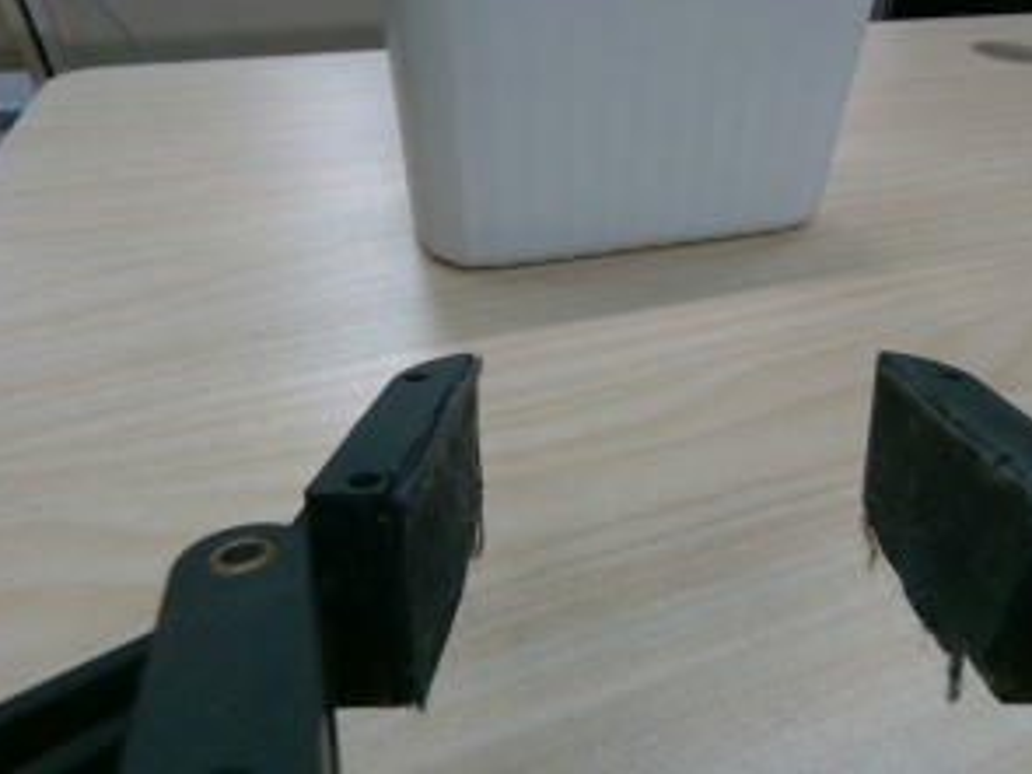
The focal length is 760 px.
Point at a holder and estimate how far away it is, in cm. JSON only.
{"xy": [627, 92], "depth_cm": 21.6}
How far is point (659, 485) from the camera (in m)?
0.172
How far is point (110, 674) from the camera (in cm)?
6.2
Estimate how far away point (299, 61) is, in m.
0.408
